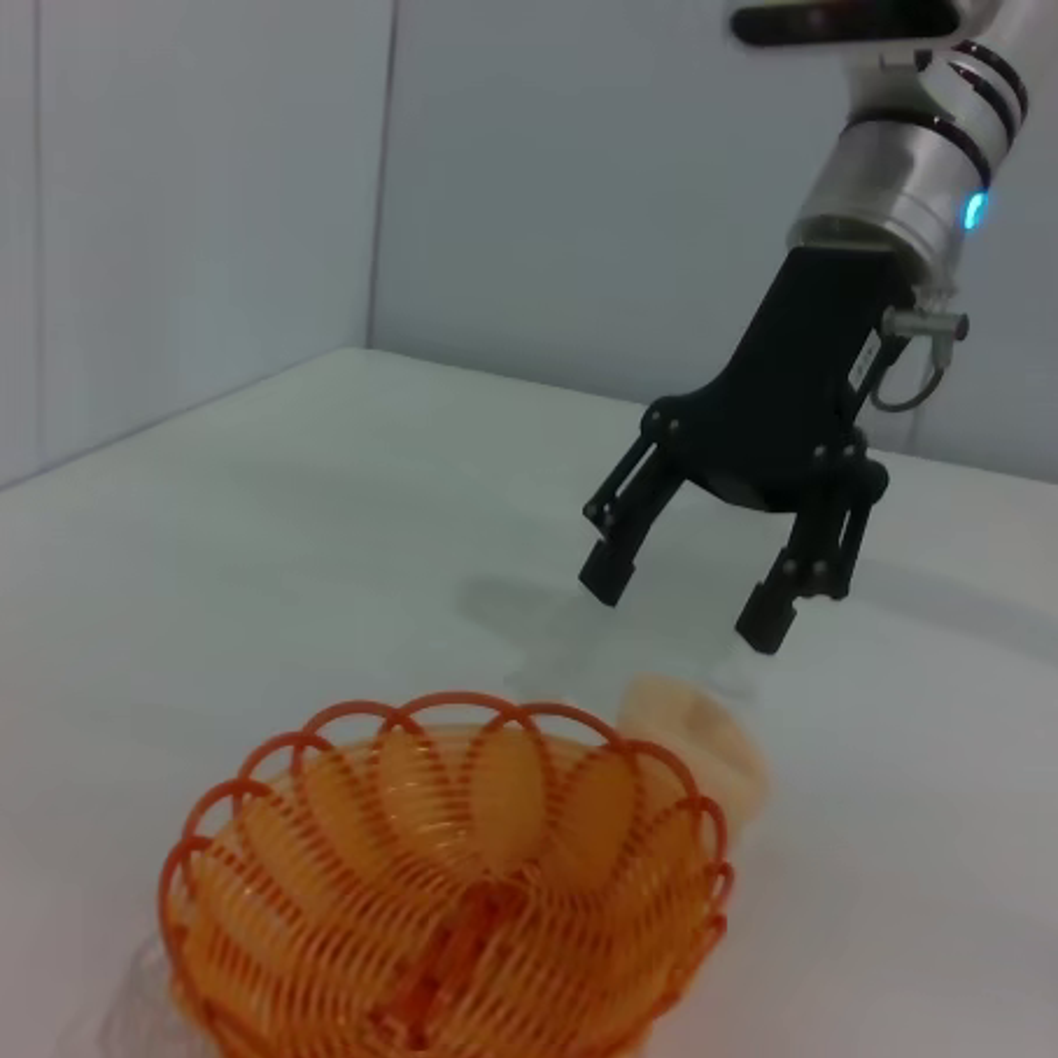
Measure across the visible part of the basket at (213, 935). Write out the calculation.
Actual size ≈ 13.1 cm
Opposite edges: (159, 905), (723, 905)
Size in the image = 723 − 159 = 564 px
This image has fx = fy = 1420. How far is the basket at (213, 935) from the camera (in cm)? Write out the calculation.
Distance = focal length × actual size / size in the image = 1420 × 13.1 / 564 = 33.0 cm
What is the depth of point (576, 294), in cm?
90.7
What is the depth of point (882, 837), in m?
0.458
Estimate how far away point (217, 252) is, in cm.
76.7
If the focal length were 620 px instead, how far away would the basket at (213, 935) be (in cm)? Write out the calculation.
Distance = focal length × actual size / size in the image = 620 × 13.1 / 564 = 14.4 cm
